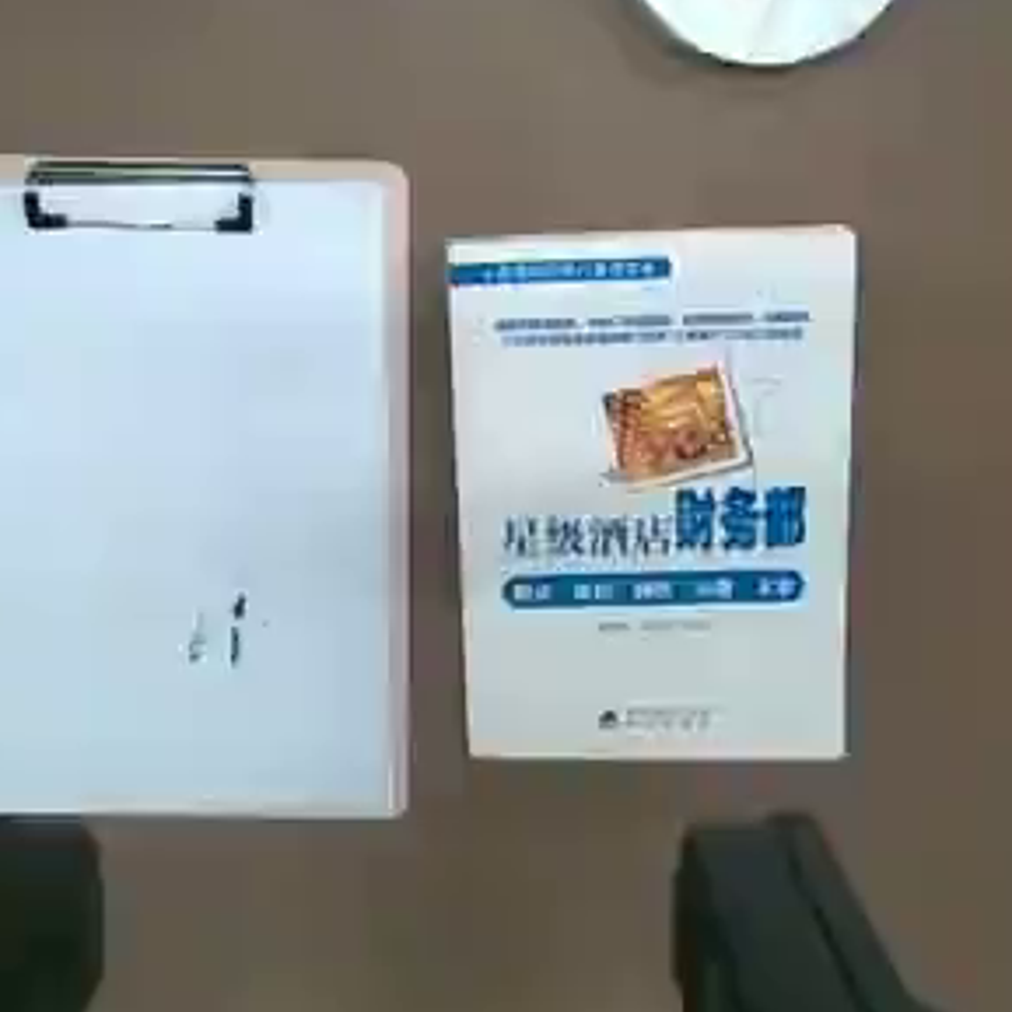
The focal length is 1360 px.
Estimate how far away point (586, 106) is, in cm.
56.1
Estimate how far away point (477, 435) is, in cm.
58.6
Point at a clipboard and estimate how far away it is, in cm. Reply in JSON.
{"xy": [148, 358], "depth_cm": 58.3}
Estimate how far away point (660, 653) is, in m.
0.611
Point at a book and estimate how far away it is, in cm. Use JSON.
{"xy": [649, 383], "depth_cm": 57.6}
